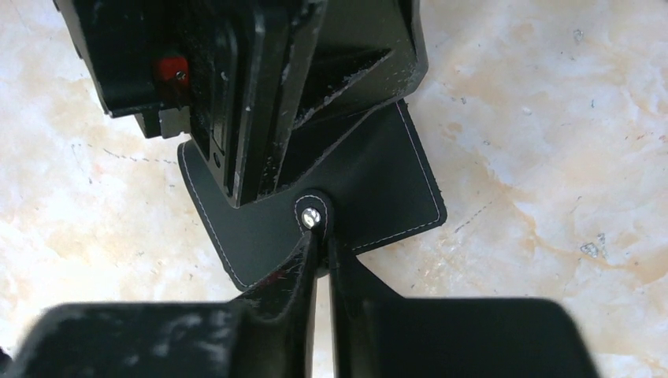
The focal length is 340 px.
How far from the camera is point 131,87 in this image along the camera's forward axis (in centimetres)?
7.3

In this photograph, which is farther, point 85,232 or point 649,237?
point 85,232

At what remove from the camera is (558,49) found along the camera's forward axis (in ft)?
0.490

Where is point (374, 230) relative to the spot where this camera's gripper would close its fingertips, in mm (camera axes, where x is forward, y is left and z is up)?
(3, -22, 3)

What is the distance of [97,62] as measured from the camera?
6.7 cm

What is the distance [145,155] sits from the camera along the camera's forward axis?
0.179 metres

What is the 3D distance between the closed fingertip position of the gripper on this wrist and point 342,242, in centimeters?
2.1

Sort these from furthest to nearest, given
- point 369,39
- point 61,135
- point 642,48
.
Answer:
point 61,135 > point 642,48 > point 369,39

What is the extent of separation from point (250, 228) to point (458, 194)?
0.098 m

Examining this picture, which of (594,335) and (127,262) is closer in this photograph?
(594,335)

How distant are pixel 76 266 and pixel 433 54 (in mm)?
221

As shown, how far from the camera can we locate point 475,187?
0.159 m

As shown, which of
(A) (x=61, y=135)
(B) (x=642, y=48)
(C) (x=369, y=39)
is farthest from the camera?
(A) (x=61, y=135)

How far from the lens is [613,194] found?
0.151 metres

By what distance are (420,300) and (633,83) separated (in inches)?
6.92

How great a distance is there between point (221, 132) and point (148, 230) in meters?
0.138

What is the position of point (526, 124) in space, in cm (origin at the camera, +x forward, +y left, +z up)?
(15.4, -8.7, 3.1)

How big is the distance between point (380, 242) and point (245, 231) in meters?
0.062

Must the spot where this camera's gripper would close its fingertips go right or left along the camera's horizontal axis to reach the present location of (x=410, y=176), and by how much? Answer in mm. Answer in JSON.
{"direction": "right", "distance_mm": 37}

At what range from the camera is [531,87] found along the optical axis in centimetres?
15.2

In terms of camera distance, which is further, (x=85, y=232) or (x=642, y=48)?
(x=85, y=232)

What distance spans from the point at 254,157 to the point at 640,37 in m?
0.176

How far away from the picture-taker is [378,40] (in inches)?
3.52

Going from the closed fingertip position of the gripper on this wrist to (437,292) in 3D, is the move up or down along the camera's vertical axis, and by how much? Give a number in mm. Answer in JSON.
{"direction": "down", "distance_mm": 29}

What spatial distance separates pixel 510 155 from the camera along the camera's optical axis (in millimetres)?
156

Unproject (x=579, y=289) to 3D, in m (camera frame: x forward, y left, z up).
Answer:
(0.156, -0.114, -0.046)

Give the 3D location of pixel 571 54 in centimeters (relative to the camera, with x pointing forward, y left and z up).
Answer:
(14.9, -10.5, 6.0)
